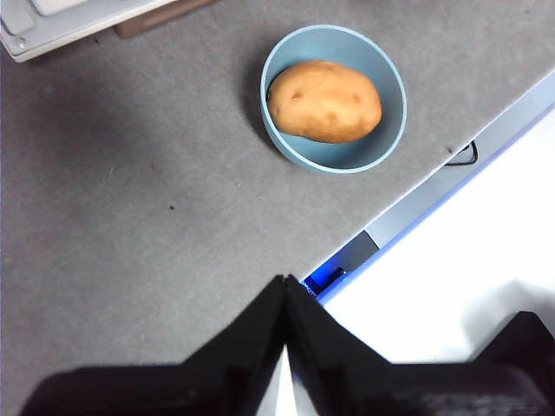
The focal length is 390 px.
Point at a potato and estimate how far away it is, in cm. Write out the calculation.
Location: (321, 100)
Opposite edges: (318, 141), (331, 62)
Size in pixels = √((331 - 318)² + (141 - 62)²) = 80 px
True size ≈ 6.1 cm
Depth = focal length × true size / size in pixels = 390 × 6.1 / 80 = 29.7 cm
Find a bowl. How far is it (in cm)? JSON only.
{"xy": [328, 42], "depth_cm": 32.2}
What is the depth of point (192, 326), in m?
0.302
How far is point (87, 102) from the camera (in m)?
0.309
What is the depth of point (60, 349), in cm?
27.7
